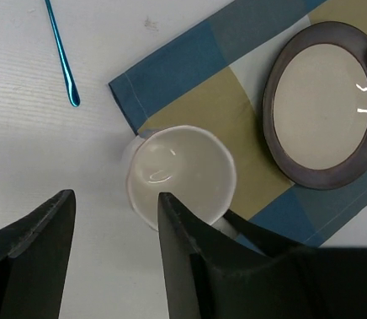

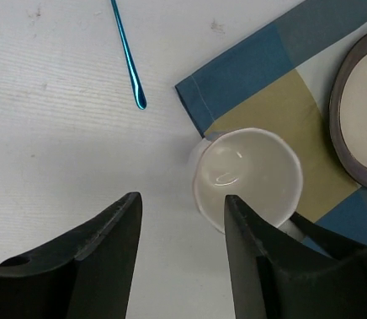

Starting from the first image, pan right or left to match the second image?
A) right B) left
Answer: B
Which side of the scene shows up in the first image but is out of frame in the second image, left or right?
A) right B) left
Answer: A
